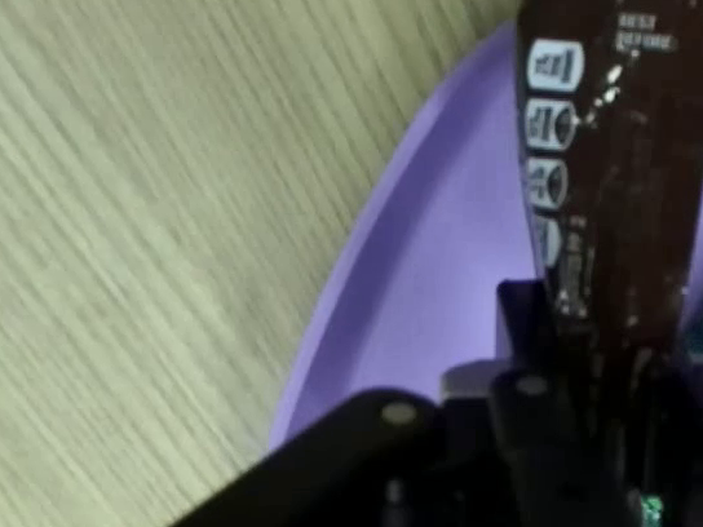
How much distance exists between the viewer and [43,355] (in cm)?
23.1

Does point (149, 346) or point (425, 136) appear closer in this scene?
point (425, 136)

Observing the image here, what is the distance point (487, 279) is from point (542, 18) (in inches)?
3.79

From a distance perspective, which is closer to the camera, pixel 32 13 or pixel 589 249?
pixel 589 249

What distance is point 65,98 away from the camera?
0.21 metres

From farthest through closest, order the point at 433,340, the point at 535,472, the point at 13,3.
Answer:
the point at 433,340 > the point at 13,3 > the point at 535,472

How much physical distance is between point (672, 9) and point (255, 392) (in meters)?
0.14

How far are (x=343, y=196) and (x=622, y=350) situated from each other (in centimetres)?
8.9

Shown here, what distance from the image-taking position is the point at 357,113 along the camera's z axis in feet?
0.67

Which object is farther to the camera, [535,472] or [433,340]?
[433,340]

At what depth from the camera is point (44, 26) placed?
200mm

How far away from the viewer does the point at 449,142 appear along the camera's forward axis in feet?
0.66

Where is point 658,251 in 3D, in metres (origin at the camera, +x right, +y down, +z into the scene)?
(0.044, -0.002, 0.132)

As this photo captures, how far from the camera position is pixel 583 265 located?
0.13 metres

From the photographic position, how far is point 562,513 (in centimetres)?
9.2

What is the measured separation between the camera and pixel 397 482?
0.12 m

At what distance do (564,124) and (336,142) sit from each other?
3.29 inches

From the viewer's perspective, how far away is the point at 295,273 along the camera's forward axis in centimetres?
21.9

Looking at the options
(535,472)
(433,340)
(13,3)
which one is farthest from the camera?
(433,340)

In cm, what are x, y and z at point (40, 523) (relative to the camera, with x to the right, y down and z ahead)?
(-8.0, 6.7, 25.0)

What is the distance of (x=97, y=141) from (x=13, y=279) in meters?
0.04

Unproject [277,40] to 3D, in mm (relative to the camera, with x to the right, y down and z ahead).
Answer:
(-15, -47, 198)

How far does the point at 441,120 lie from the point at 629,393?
81 mm
